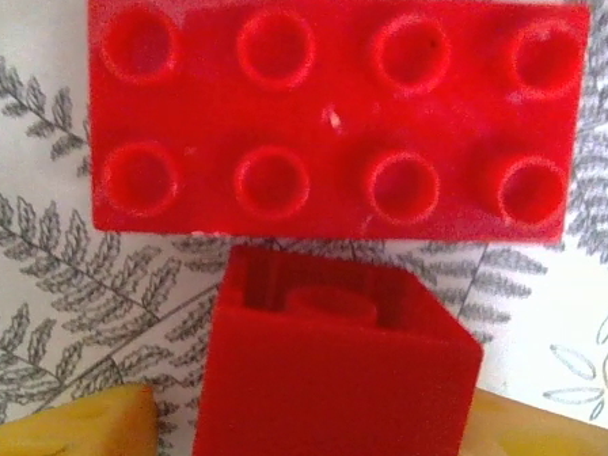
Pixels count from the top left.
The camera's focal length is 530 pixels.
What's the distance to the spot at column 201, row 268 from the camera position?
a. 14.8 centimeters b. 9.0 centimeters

b. 9.0 centimeters

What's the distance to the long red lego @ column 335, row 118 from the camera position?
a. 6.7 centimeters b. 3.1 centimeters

a. 6.7 centimeters

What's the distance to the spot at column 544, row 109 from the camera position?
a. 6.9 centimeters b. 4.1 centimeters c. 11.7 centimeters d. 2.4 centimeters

a. 6.9 centimeters

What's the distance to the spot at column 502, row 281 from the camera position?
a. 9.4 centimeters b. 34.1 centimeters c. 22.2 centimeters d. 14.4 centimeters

a. 9.4 centimeters

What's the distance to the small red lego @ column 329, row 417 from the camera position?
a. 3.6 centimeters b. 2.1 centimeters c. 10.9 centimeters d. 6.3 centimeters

d. 6.3 centimeters

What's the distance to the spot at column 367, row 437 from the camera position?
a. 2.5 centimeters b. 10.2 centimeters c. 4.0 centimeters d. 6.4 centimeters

d. 6.4 centimeters

